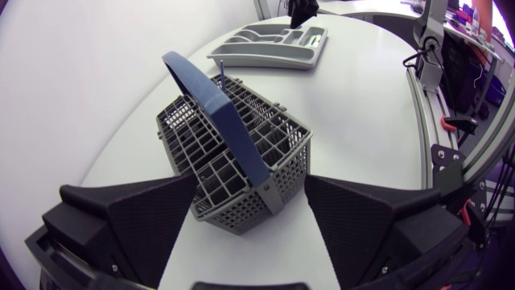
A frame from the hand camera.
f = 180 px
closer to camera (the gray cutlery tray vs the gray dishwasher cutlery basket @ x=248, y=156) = gray dishwasher cutlery basket
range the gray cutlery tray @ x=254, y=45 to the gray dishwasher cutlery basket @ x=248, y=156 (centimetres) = 50.8
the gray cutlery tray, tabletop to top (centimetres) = 5.6
